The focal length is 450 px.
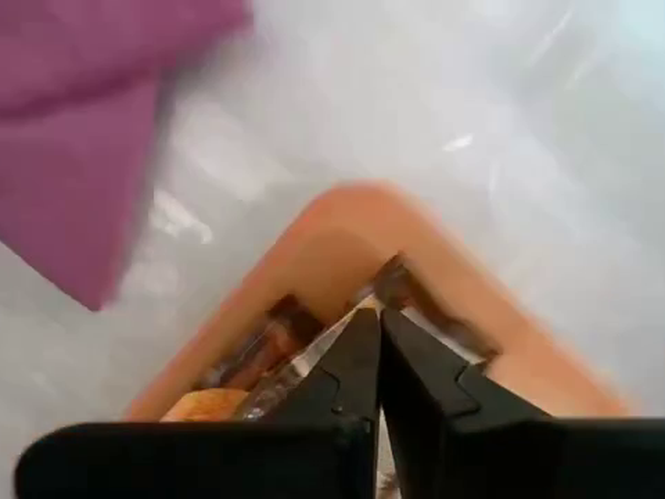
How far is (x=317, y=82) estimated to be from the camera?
191 mm

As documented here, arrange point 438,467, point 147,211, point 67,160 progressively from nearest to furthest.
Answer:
1. point 438,467
2. point 67,160
3. point 147,211

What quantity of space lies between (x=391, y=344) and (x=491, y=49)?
16.4 centimetres

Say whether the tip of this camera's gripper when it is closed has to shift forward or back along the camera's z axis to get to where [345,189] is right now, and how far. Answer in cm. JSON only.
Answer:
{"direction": "forward", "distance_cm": 8.6}

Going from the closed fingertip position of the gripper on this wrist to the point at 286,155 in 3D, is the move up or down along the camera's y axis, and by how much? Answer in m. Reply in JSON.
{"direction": "up", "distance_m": 0.059}

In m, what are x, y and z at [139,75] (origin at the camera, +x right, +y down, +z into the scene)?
(-0.069, -0.062, 0.162)

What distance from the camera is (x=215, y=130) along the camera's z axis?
18.8cm

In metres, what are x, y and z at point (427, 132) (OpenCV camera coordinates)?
(0.041, -0.051, 0.196)

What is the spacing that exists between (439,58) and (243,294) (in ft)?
0.434

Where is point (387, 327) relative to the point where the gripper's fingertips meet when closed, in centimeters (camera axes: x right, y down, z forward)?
(-0.1, -0.3, -1.7)

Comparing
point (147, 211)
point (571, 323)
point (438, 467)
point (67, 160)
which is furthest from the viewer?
point (571, 323)

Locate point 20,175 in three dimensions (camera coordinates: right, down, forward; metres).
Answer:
(-0.106, -0.025, 0.153)

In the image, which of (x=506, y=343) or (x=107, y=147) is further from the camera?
(x=506, y=343)

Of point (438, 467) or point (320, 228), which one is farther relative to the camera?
point (320, 228)

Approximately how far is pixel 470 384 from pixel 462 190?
0.475 ft

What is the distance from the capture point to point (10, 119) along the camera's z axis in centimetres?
14.9

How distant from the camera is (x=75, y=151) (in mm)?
157

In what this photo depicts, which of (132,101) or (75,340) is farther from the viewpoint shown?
(75,340)

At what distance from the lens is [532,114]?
20.0 cm

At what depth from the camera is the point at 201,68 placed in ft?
0.609

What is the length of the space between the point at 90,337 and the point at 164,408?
0.141ft

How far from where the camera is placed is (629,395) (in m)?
0.213

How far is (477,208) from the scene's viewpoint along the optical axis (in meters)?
0.201

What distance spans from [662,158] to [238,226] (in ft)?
0.645

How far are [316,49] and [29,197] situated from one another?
12.3cm

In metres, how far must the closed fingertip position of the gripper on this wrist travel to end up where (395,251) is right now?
0.092

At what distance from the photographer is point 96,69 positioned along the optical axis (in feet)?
0.506
